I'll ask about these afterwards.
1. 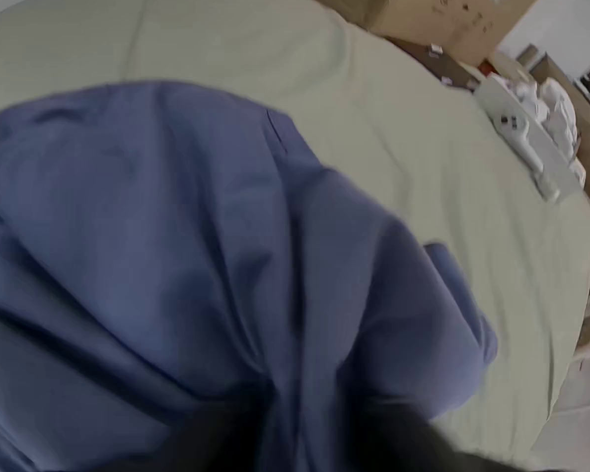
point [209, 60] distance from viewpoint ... 0.239 meters
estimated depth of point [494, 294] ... 0.200 meters
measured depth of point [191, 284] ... 0.115 meters
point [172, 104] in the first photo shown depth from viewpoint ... 0.161 meters
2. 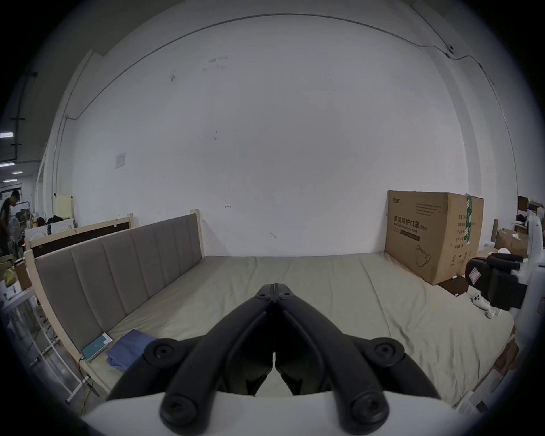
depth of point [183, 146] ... 1.135 meters
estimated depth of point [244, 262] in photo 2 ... 1.089 meters
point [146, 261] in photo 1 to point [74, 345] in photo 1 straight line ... 0.052 meters
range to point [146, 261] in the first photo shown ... 0.113 meters
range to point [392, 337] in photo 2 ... 0.335 meters
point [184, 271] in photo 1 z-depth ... 0.117 meters
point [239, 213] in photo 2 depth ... 1.179 meters
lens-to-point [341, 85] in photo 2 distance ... 0.932 meters
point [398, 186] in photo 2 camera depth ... 1.026 meters
